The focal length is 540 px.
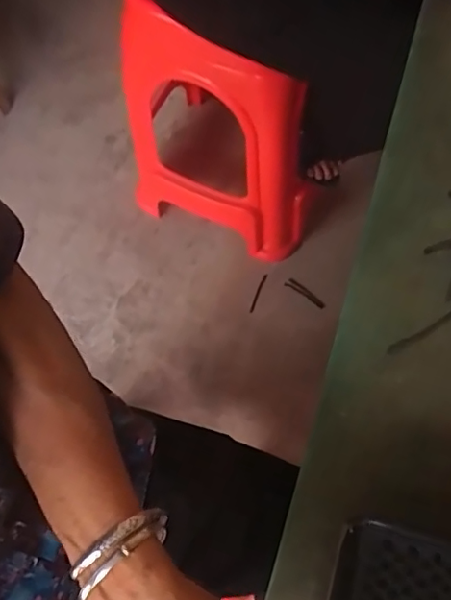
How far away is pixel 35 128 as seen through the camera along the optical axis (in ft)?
4.727

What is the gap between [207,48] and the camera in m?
0.864

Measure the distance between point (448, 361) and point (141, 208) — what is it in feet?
3.135

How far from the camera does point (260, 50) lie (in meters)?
0.806

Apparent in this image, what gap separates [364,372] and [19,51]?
4.970 feet

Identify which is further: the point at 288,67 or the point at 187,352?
the point at 187,352

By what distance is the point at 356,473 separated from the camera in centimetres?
42.0

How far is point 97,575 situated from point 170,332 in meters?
0.885

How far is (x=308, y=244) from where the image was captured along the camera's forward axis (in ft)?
3.929

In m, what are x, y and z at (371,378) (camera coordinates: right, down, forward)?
(0.132, 0.074, 0.463)

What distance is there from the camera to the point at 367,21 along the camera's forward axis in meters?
0.651

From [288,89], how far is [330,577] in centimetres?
78.4

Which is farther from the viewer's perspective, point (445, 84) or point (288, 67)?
point (288, 67)

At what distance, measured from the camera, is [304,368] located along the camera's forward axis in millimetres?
1098

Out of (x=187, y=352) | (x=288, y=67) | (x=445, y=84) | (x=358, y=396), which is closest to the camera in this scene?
(x=358, y=396)

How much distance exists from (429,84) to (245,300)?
61.0cm

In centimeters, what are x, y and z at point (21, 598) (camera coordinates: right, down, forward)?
(-13.4, 20.0, 33.7)

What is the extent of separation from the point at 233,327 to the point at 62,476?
85.1cm

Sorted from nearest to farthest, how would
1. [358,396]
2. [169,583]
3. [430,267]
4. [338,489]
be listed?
[169,583], [338,489], [358,396], [430,267]

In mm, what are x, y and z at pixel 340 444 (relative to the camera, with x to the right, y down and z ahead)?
(99, 126, 434)

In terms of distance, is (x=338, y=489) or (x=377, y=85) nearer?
(x=338, y=489)

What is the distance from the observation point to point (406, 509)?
0.405 meters

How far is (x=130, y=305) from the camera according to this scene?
1.175m
